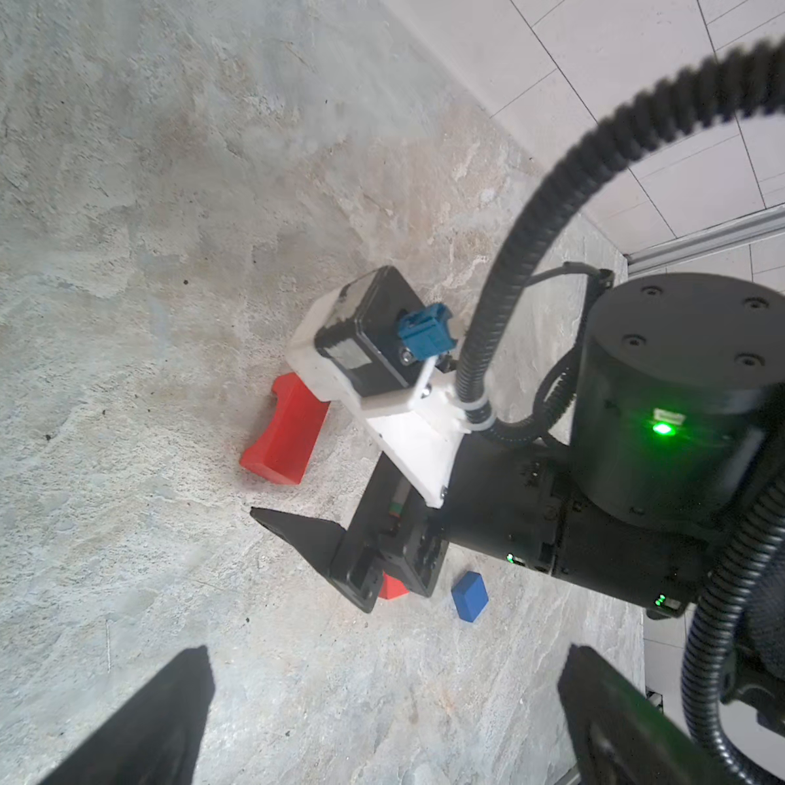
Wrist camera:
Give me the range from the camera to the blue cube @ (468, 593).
approximately 39.8 centimetres
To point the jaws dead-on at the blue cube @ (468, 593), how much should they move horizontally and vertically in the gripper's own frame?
right: 7.7 centimetres and down: 22.3 centimetres
